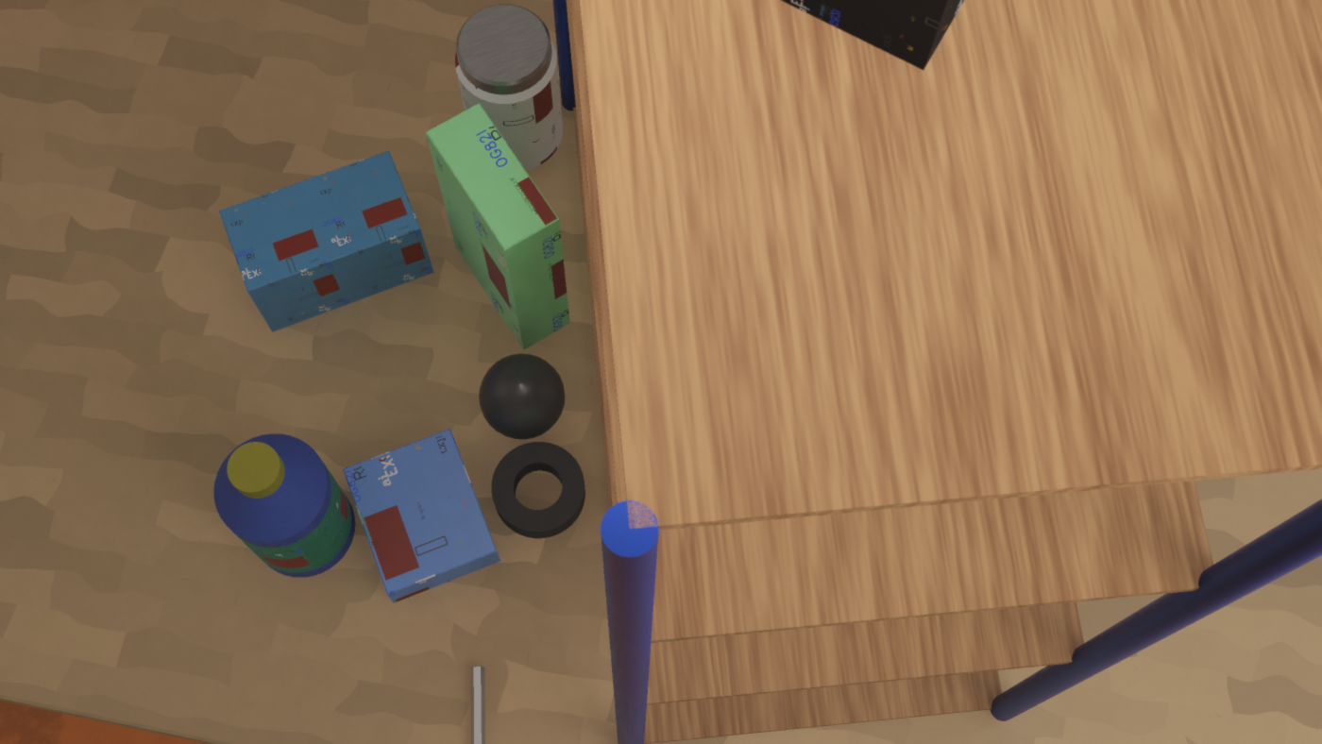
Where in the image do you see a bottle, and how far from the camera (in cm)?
(284, 505), 88.1 cm

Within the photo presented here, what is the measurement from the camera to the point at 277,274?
3.203 ft

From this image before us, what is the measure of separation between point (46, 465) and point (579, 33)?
53.4 centimetres

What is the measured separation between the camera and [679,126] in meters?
0.47

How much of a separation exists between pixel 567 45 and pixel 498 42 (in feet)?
0.19

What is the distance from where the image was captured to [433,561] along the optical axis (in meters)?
0.96

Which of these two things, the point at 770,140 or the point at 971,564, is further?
the point at 971,564

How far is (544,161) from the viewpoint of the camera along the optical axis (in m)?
1.08

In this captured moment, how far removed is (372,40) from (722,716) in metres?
0.55

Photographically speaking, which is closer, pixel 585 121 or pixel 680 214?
pixel 680 214

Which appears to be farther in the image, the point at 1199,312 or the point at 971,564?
the point at 971,564

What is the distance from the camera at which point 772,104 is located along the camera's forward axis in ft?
1.53

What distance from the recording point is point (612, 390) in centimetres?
63.2

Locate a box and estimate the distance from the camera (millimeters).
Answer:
(327, 241), 985 millimeters

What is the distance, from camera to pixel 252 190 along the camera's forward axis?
1078 mm

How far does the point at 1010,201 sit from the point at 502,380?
56.0 centimetres

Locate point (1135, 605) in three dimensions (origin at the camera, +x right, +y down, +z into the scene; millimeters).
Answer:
(310, 153, 987)

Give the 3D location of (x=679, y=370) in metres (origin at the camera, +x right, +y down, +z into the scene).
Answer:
(0.005, 0.000, 0.438)

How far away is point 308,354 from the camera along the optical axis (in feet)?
3.40
